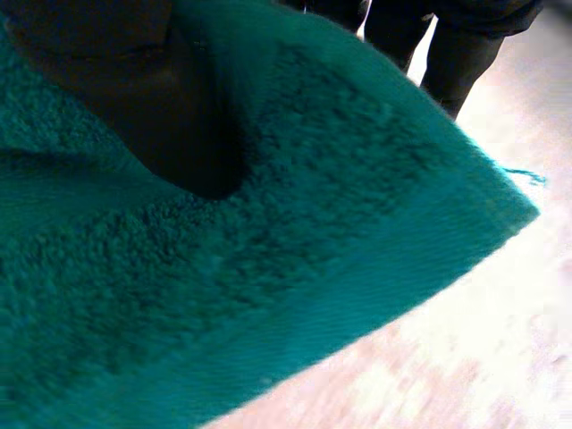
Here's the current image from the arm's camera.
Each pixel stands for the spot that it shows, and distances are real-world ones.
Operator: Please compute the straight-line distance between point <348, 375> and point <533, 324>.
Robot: That's roughly 35.3 cm.
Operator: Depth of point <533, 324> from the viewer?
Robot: Roughly 60.0 cm.
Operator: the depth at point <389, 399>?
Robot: Estimated at 50.4 cm.
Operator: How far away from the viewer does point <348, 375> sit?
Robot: Looks like 50.5 cm.
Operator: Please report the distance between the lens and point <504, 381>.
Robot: About 54.7 cm from the camera.
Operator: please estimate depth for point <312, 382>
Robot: I'd say 49.0 cm.
